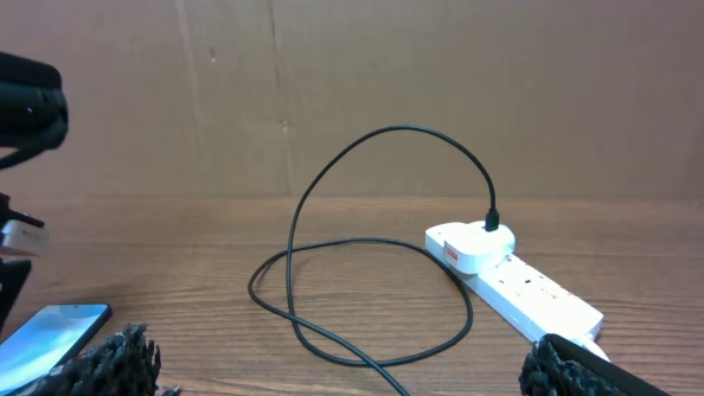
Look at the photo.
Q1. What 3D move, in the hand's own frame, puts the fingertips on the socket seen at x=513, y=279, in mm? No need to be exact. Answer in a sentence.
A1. It's 158 mm to the right, 143 mm down and 242 mm forward.

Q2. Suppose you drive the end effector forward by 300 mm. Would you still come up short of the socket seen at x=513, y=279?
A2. No

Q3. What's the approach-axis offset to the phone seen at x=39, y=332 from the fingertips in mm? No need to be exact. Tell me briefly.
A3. The phone seen at x=39, y=332: 209 mm.

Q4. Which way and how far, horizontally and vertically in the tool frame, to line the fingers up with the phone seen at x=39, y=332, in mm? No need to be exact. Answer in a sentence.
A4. The in-plane displacement from the gripper axis to the phone seen at x=39, y=332 amounts to 297 mm to the left and 184 mm down.

